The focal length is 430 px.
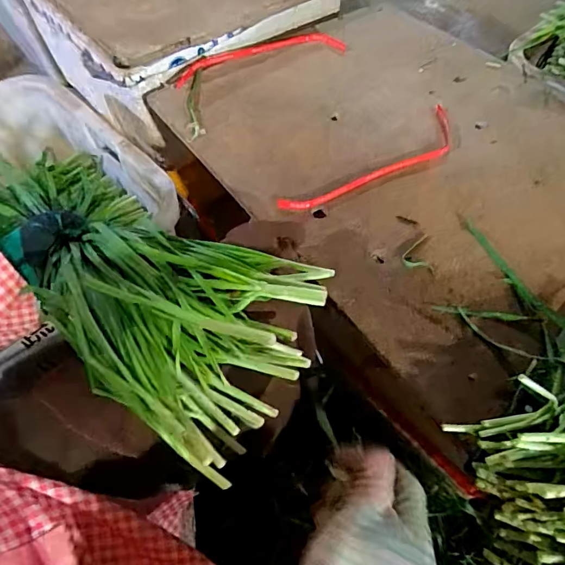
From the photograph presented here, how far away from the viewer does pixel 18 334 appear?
41.8 cm

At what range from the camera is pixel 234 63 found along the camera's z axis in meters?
0.731

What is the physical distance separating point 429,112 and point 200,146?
34.6 centimetres

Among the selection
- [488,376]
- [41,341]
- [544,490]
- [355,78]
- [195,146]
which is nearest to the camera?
[544,490]

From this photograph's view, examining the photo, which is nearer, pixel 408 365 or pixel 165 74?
pixel 408 365

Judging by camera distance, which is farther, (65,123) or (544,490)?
(65,123)

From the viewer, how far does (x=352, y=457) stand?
0.310 m

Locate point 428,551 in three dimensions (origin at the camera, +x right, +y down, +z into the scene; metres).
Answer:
(0.090, 0.165, 0.265)

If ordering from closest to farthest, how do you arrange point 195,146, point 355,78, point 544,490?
point 544,490
point 195,146
point 355,78

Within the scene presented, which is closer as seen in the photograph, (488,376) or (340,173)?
(488,376)

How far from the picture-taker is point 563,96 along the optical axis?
0.666 meters

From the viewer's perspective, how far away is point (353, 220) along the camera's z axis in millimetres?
538

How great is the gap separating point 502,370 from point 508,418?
0.064 m

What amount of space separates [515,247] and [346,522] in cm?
38.6

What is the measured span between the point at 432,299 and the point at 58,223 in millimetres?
403

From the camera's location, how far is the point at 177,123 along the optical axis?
635 millimetres

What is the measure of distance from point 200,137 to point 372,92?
0.282 meters

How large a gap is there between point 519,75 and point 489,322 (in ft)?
1.533

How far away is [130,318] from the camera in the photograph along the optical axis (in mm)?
347

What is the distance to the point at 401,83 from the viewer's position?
692 millimetres

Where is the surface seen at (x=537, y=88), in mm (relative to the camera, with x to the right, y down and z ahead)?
(398, -304, 676)

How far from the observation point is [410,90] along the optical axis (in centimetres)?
68.1

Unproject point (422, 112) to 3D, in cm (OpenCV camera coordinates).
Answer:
(21.0, -25.5, 64.8)
